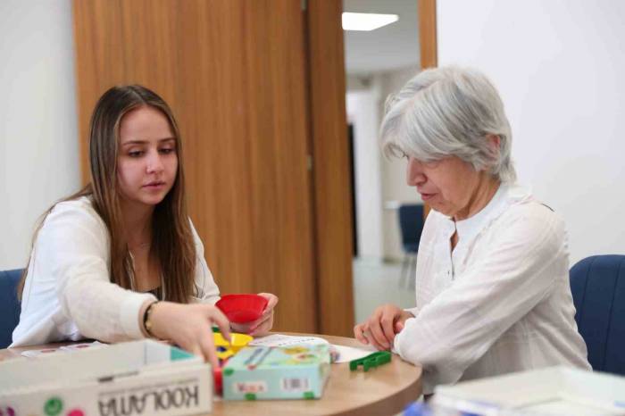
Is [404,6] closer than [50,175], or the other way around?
[50,175]

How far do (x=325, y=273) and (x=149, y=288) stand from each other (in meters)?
2.13

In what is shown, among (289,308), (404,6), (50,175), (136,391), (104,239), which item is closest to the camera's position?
(136,391)

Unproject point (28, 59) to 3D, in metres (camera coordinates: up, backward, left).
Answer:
(0.64, -3.22, 1.22)

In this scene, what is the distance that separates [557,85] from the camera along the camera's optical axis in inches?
98.3

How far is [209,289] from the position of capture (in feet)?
7.20

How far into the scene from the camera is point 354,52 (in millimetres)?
9195

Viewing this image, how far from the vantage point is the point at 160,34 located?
3.45m

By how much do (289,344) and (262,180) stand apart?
2154 mm

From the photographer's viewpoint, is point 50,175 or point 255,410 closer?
point 255,410

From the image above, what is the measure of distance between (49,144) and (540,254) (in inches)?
94.5

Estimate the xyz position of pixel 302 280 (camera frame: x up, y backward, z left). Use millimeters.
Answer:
(-384, -3965, 54)

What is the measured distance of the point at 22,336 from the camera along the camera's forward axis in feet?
6.24

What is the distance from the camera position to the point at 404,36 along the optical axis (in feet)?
27.2

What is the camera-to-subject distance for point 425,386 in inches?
61.3

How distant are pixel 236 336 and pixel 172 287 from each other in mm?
499

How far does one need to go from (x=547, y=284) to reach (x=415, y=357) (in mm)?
312

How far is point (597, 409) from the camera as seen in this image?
95 centimetres

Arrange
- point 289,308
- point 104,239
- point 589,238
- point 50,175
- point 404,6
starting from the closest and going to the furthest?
1. point 104,239
2. point 589,238
3. point 50,175
4. point 289,308
5. point 404,6

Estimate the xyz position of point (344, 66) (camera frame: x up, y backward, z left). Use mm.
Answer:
(793, -4207, -178)

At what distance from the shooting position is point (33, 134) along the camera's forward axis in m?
3.23

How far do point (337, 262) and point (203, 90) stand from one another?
123 centimetres

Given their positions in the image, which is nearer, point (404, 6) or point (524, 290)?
point (524, 290)
